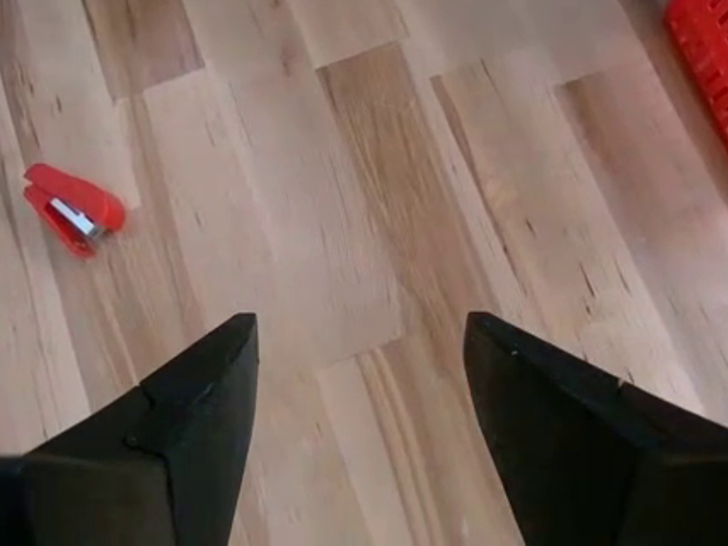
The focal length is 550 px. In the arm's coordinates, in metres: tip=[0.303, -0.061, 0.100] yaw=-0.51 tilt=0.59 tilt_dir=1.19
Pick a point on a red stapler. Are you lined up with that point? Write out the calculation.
Red stapler: at (75, 210)
Going straight down, the gripper lands at: (368, 352)
Offset right in the picture ~ -0.114 m
Offset up in the picture ~ 0.054 m
Picture right, in the arm's axes = (cos(yaw), sin(yaw)) = (cos(-0.51), sin(-0.51)) = (0.873, -0.488)
Picture up, in the arm's axes = (-sin(yaw), cos(yaw)) = (0.488, 0.873)
Move = offset right * picture right + offset up * picture up = -0.114 * (0.873, -0.488) + 0.054 * (0.488, 0.873) = (-0.073, 0.103) m
New position = tip + move = (0.303, -0.061) + (-0.073, 0.103) = (0.230, 0.042) m
Length of the move = sqrt((-0.073)**2 + 0.103**2) = 0.126 m
Lined up (within 0.02 m)? 0.126 >= 0.02, so no
